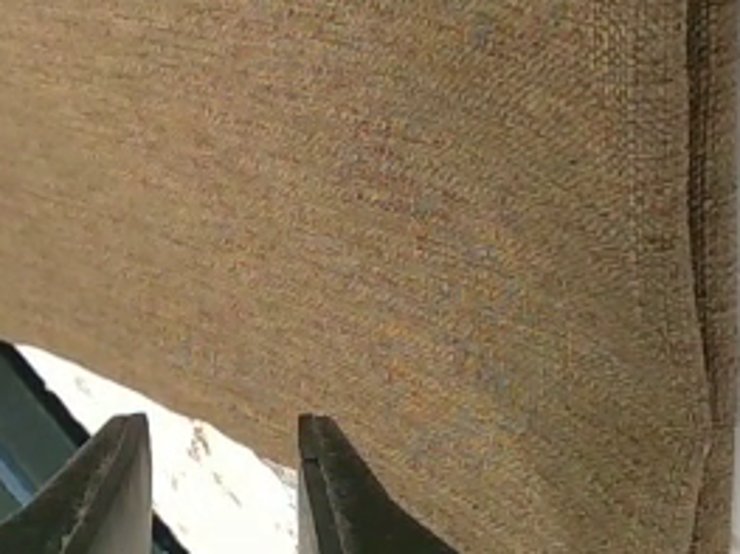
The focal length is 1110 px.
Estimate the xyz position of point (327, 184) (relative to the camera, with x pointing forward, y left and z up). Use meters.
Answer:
(0.197, 0.008, 0.016)

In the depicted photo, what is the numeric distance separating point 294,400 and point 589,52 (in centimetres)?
11.7

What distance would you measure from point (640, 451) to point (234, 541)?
0.501ft

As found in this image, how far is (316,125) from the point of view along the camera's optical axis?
19.1 centimetres

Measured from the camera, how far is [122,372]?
283mm

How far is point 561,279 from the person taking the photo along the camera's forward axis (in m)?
0.17

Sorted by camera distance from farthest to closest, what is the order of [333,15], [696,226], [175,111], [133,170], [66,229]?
[66,229], [133,170], [175,111], [333,15], [696,226]

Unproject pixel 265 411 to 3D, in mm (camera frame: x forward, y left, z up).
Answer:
(249, 24, -31)

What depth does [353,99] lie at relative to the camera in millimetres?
182

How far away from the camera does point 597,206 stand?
0.16m

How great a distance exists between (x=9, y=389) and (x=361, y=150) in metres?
0.21

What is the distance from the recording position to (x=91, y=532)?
100mm

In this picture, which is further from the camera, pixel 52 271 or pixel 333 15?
pixel 52 271

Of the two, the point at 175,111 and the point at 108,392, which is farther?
the point at 108,392

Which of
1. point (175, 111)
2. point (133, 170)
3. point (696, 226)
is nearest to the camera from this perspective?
point (696, 226)

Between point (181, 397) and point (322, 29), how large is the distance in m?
0.12

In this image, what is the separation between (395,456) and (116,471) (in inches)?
4.32

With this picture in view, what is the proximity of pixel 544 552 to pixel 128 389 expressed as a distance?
0.445ft

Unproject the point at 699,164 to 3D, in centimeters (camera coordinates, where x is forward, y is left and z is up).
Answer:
(14.7, -4.2, 1.4)

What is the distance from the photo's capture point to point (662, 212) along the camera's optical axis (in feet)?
0.50

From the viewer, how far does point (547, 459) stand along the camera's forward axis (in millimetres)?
193

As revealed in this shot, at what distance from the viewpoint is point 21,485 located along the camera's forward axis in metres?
0.39

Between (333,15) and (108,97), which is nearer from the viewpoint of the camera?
(333,15)
